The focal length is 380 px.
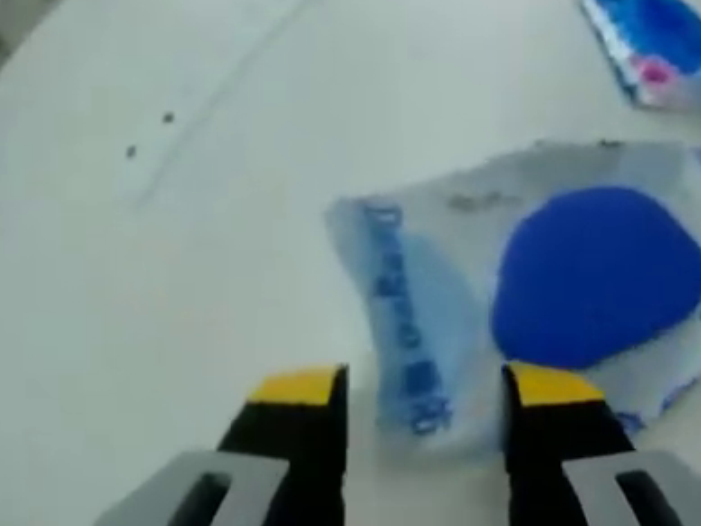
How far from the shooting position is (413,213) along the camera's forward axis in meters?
0.157

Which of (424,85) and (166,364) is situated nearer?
(166,364)

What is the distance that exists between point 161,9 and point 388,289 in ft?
1.221

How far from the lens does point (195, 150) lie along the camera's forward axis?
21.0 cm

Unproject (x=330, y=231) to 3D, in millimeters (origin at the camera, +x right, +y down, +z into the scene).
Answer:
(-9, -14, 177)

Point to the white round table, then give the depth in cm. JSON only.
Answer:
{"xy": [188, 146], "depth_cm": 21.2}

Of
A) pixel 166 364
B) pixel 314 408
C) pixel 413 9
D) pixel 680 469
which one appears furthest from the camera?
pixel 413 9

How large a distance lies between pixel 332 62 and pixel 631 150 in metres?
0.185

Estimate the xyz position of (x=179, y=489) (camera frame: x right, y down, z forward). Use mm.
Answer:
(-37, 47, 63)

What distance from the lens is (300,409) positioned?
0.094 metres

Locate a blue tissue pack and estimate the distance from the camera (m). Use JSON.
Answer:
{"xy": [656, 38], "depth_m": 0.161}

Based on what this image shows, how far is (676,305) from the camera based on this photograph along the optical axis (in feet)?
0.398

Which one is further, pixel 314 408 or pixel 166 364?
pixel 166 364

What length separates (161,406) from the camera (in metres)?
0.161

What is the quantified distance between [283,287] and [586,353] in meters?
0.130

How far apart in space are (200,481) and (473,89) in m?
0.218

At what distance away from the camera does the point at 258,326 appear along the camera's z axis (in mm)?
167

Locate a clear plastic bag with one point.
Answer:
(584, 272)

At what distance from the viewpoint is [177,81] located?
23.9 cm

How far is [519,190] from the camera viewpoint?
153 mm
